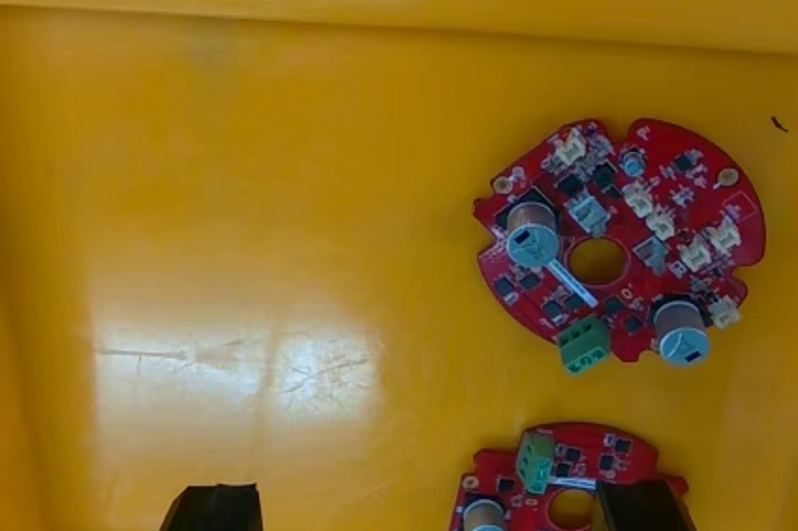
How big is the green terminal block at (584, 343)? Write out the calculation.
Physical span ~ 1.9 cm
Edges: (561, 359), (607, 329)
Span in the image = sqrt((607 - 561)**2 + (359 - 329)**2) = 55 px
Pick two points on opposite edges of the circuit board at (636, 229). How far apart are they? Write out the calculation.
Physical span ~ 9.0 cm
Edges: (489, 283), (752, 187)
Span in the image = sqrt((752 - 489)**2 + (283 - 187)**2) = 280 px
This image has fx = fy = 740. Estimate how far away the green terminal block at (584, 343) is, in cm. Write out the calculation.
Depth = focal length * physical span / span in the image = 740 * 1.9 / 55 = 25.6 cm
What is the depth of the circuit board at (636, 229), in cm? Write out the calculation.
Depth = focal length * physical span / span in the image = 740 * 9.0 / 280 = 23.8 cm
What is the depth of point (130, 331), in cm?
26.6
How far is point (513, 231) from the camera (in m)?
0.226
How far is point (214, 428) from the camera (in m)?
0.282
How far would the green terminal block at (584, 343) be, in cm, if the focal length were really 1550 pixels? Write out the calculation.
Depth = focal length * physical span / span in the image = 1550 * 1.9 / 55 = 53.5 cm
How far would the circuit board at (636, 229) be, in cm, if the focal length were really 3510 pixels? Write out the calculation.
Depth = focal length * physical span / span in the image = 3510 * 9.0 / 280 = 112.8 cm
